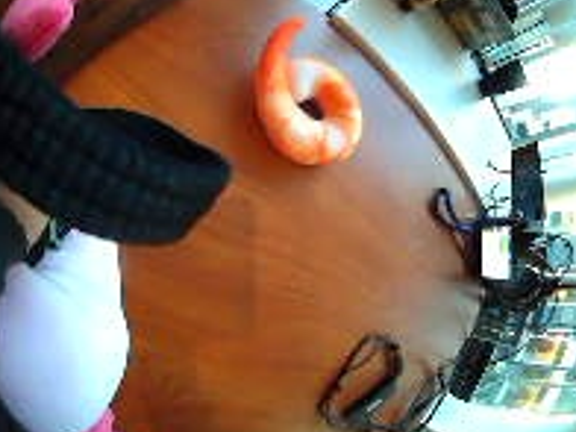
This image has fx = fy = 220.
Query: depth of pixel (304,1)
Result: roughly 227 millimetres
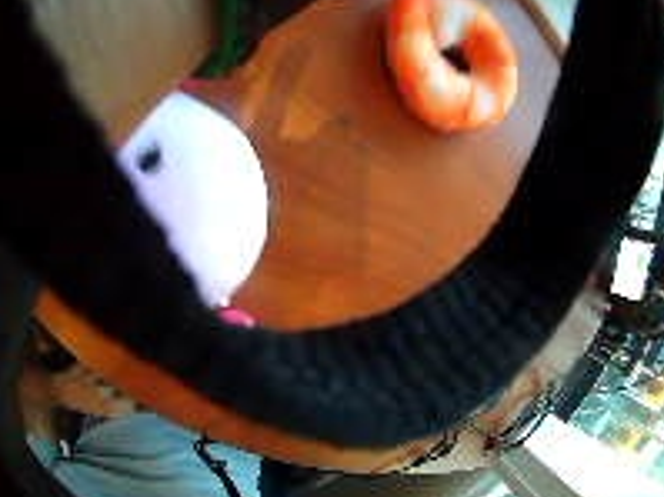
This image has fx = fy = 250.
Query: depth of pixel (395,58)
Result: roughly 134 millimetres
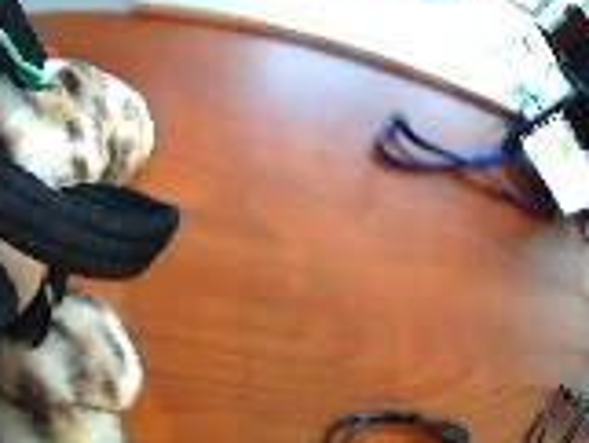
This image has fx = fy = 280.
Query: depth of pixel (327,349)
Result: roughly 197 millimetres
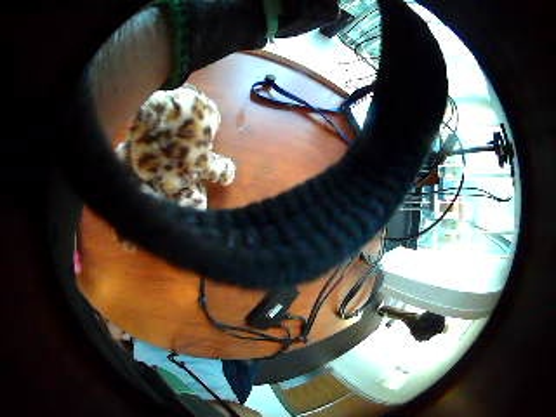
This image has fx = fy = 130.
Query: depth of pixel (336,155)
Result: roughly 224 millimetres
